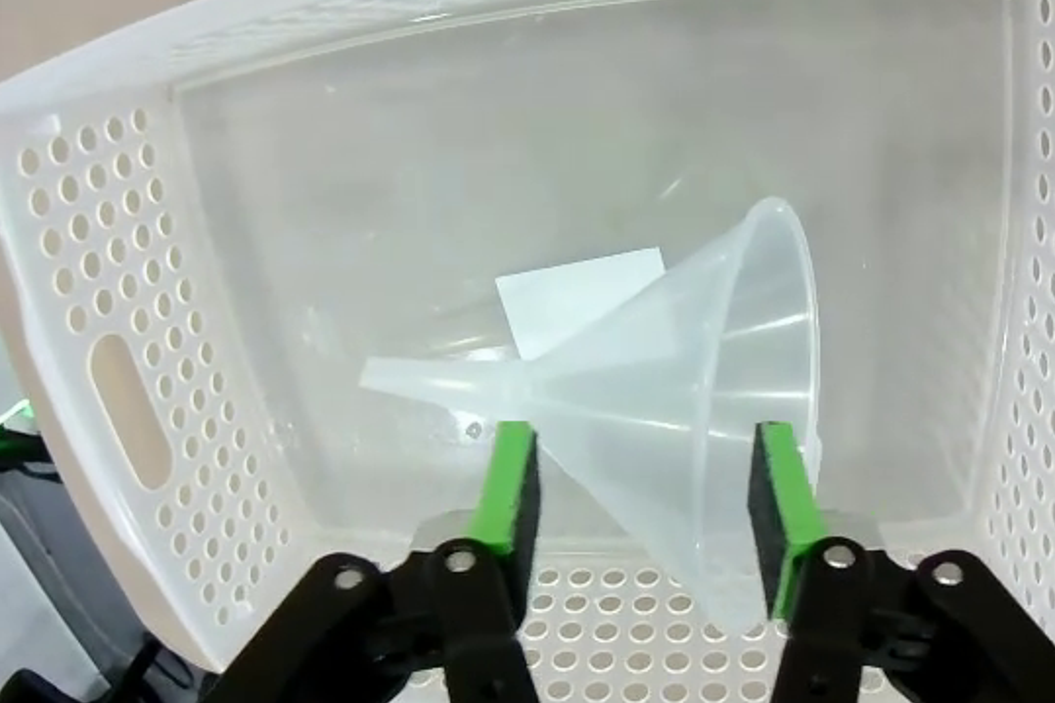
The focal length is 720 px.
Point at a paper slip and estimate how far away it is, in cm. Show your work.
Pixel: (584, 290)
Opposite edges: (508, 320), (661, 277)
Apparent size = sqrt((661 - 508)^2 + (320 - 277)^2) = 159 px
Real size ≈ 4.9 cm
Depth = focal length * real size / apparent size = 720 * 4.9 / 159 = 22.2 cm
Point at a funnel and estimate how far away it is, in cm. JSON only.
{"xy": [682, 343], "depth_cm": 21.2}
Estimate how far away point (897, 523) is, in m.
0.234
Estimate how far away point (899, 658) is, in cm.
9.9
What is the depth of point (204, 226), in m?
0.217
